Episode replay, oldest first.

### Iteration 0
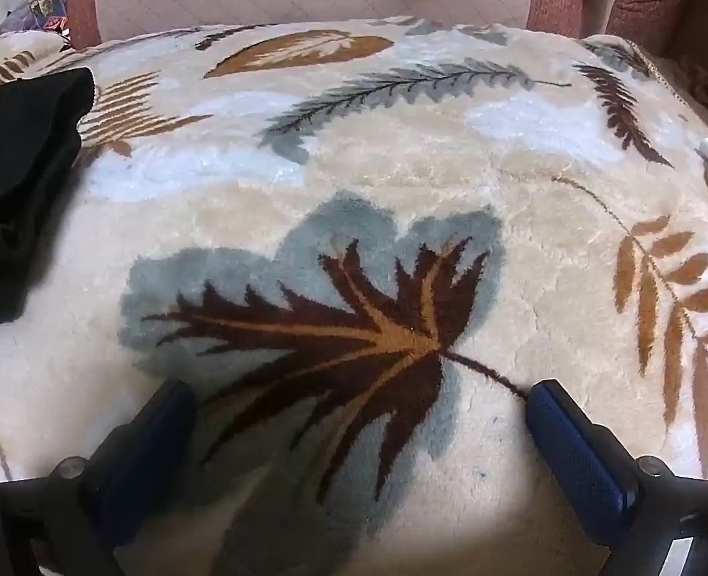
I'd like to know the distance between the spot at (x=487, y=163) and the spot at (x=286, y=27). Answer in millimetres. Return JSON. {"value_mm": 308}
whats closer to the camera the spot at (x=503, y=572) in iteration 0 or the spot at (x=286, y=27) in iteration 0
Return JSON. {"value": "spot at (x=503, y=572) in iteration 0"}

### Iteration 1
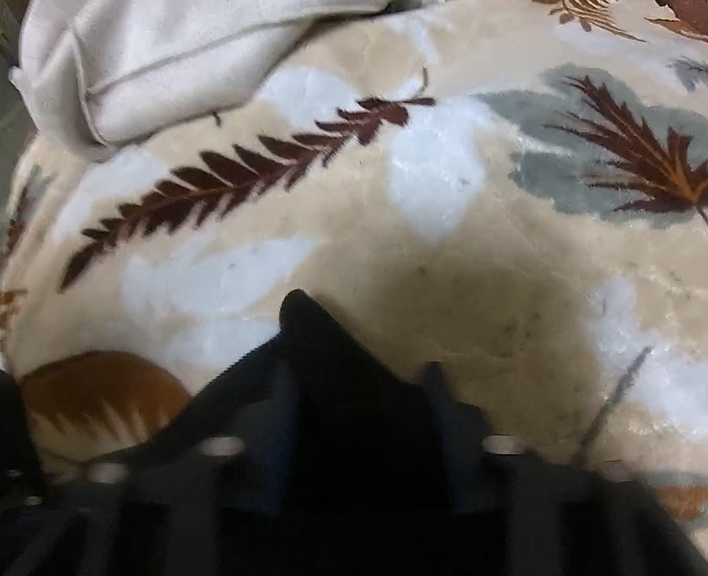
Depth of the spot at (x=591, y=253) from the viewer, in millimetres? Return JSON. {"value_mm": 132}
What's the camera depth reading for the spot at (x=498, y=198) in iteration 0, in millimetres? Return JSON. {"value_mm": 161}
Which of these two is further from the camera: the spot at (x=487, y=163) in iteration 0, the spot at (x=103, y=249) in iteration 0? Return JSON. {"value": "spot at (x=487, y=163) in iteration 0"}
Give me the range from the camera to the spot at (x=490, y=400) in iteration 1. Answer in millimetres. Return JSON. {"value_mm": 118}
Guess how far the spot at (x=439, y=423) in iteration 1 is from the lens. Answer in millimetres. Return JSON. {"value_mm": 89}
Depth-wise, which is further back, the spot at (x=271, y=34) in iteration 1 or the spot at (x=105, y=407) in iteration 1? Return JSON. {"value": "spot at (x=271, y=34) in iteration 1"}
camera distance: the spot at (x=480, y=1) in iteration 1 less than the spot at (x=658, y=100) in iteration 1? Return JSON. {"value": false}
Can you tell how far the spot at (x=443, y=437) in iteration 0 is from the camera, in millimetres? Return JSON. {"value_mm": 102}
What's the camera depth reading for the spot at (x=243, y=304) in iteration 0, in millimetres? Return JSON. {"value_mm": 130}
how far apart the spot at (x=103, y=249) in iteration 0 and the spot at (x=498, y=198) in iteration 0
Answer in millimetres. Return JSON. {"value_mm": 173}
